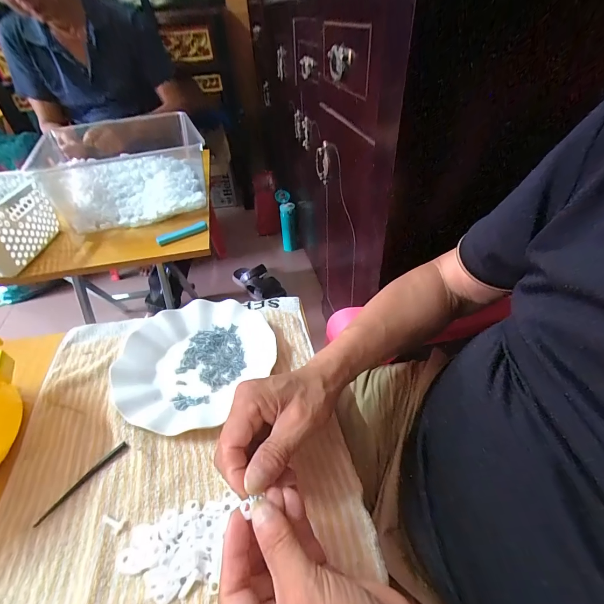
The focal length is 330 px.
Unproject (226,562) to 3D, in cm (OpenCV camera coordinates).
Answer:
(-4.7, 16.3, 20.4)

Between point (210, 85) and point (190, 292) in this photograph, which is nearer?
point (190, 292)

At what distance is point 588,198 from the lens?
219mm

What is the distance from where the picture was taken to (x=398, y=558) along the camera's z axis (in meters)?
0.31

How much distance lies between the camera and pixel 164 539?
26.2 centimetres

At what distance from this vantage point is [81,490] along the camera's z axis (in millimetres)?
299

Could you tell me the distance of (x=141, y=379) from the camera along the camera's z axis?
1.235 ft

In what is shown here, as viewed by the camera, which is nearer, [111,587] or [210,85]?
[111,587]

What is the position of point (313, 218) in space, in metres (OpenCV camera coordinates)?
(0.052, -0.379, 1.473)

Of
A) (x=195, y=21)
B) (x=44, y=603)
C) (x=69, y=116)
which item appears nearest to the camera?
(x=44, y=603)

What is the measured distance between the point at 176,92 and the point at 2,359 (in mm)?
1062

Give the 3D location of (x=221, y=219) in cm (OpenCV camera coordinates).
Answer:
(-37.4, -38.1, 150.9)

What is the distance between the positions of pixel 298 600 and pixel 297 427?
0.10 m

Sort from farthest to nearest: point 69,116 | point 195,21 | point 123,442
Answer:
point 195,21 > point 69,116 > point 123,442

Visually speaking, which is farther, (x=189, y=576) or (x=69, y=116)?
(x=69, y=116)

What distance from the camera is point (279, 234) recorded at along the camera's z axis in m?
1.61

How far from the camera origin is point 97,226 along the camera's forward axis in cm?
64.3

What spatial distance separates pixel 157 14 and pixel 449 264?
56.94 inches

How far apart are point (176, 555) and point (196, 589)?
0.03 meters

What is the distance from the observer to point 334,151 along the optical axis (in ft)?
2.27

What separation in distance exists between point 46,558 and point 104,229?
0.55 metres

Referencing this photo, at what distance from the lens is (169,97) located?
1.09 m

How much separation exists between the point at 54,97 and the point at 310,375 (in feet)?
4.31
